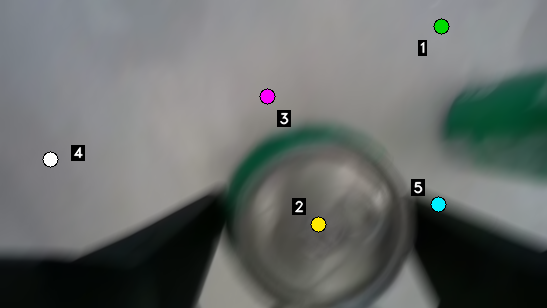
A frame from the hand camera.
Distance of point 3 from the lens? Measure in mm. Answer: 203
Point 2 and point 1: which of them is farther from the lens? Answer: point 1
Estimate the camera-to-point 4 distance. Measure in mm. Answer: 199
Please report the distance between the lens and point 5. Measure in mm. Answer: 89
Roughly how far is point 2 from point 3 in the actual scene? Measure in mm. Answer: 135
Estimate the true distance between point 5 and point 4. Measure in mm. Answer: 243
